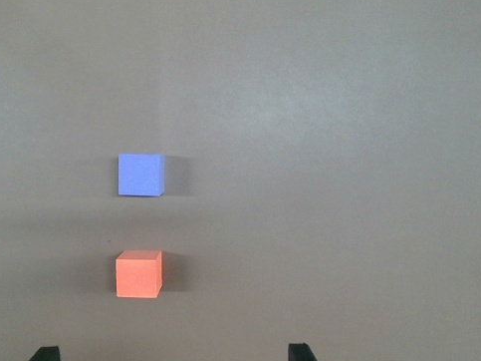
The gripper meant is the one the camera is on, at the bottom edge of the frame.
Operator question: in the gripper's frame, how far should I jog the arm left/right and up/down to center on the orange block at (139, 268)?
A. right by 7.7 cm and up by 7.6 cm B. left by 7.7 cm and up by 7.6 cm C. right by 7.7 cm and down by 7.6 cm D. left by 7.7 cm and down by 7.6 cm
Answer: D. left by 7.7 cm and down by 7.6 cm
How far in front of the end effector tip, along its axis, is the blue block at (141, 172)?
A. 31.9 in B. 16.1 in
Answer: B. 16.1 in
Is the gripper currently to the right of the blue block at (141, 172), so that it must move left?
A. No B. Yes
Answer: B. Yes
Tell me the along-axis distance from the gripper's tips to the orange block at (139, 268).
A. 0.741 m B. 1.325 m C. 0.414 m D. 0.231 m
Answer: C. 0.414 m
